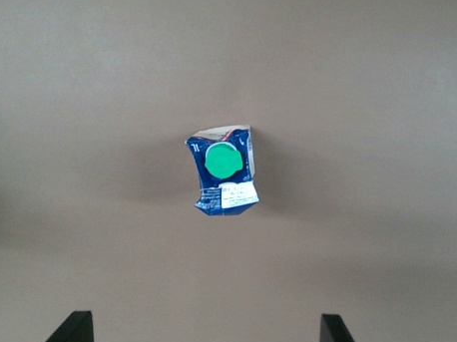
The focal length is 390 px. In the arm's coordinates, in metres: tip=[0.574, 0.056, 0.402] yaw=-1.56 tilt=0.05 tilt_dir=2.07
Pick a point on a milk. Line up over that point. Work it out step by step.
Milk: pixel (224, 171)
Spot straight below the gripper: (232, 215)
Error right in the image: about -0.007 m
Error up in the image: about 0.043 m
Image right, in the arm's axes = (cos(yaw), sin(yaw)) = (cos(-1.56), sin(-1.56)) = (0.011, -1.000)
Image up, in the arm's axes = (-sin(yaw), cos(yaw)) = (1.000, 0.011)
Move = error right * image right + error up * image up = -0.007 * (0.011, -1.000) + 0.043 * (1.000, 0.011) = (0.043, 0.007) m
Goal = tip + move = (0.574, 0.056) + (0.043, 0.007) = (0.617, 0.063) m
Length of the move = sqrt(0.043^2 + 0.007^2) = 0.044 m
Lined up before moving (within 0.02 m)? 0.044 >= 0.02, so no
